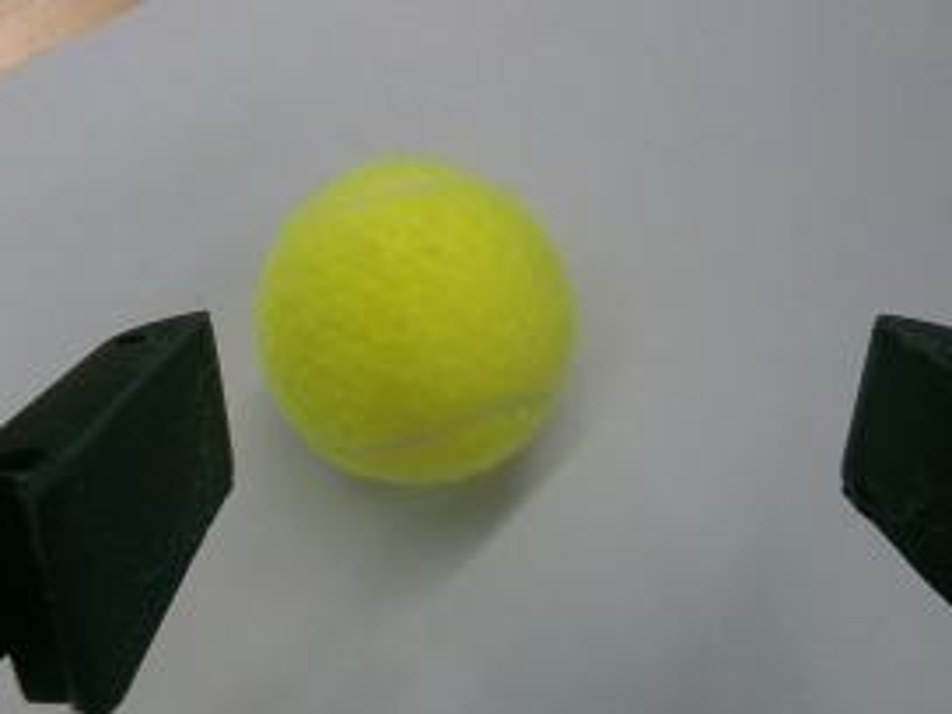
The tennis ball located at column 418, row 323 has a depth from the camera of 0.131 m.
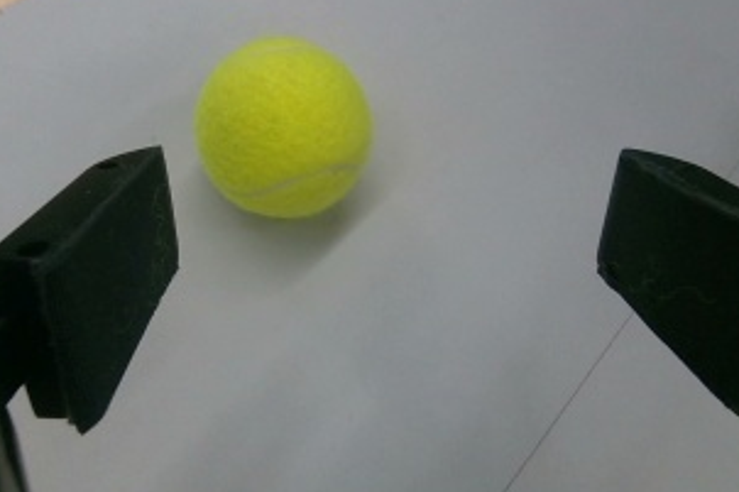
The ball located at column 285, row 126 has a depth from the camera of 0.172 m.
